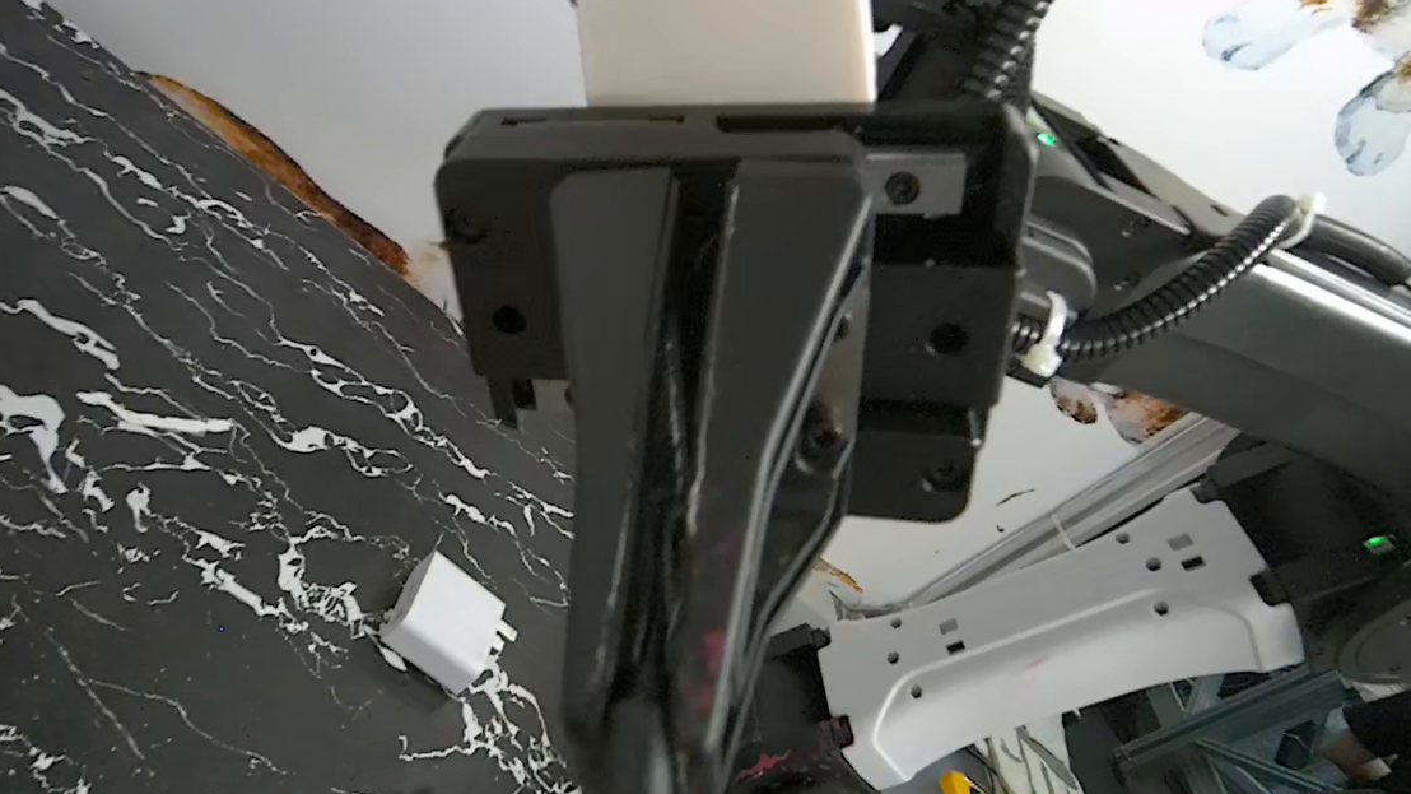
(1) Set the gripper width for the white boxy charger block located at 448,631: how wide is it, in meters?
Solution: about 0.060 meters
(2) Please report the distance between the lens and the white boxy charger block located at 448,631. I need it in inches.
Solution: about 17.8 inches
